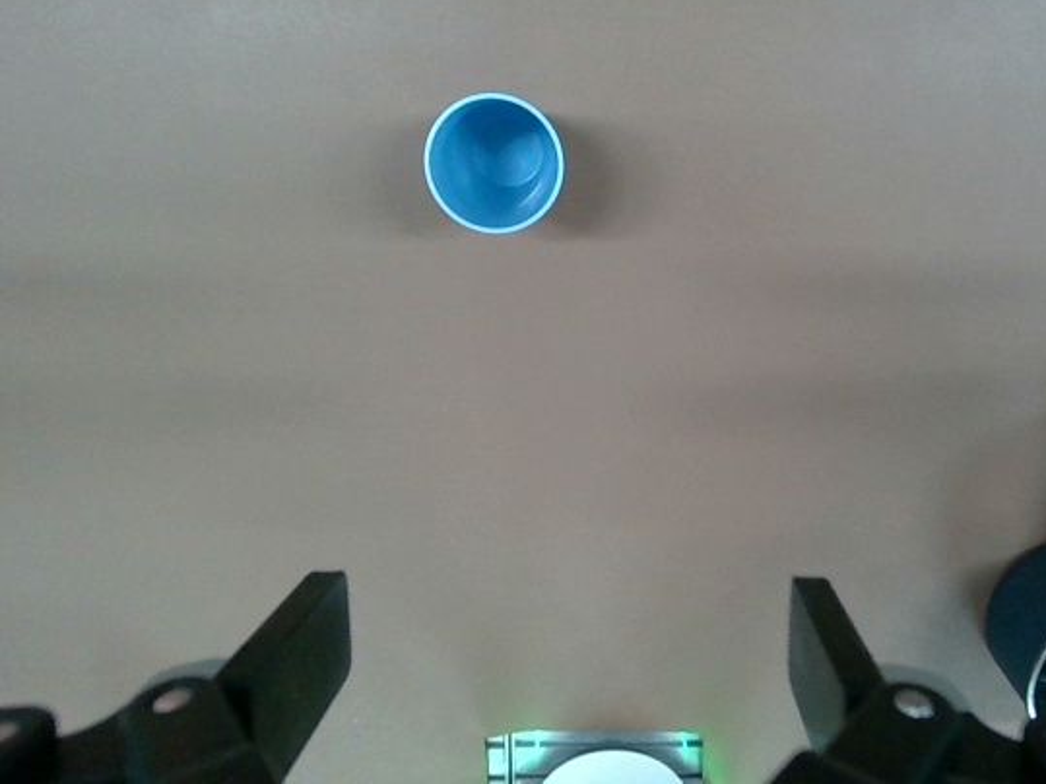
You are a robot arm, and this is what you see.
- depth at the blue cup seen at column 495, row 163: 52.7 cm
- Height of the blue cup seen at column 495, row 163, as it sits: 9.2 cm
